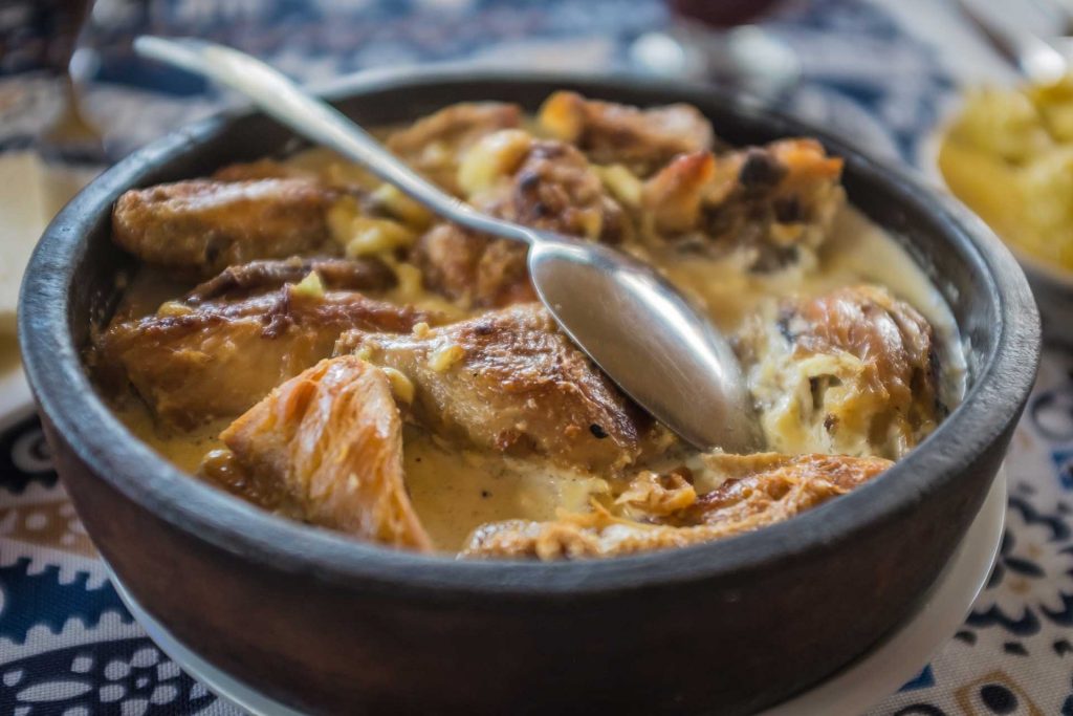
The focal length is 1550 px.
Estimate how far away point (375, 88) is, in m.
0.44
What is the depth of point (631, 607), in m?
0.28
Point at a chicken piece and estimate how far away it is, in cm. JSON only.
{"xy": [691, 518], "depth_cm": 31.8}
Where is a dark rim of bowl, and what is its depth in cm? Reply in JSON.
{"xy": [507, 579], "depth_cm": 27.4}
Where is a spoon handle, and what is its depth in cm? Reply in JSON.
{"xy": [314, 123], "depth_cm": 40.7}
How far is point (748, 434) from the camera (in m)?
0.35
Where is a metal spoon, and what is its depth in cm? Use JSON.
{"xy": [560, 268], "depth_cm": 37.3}
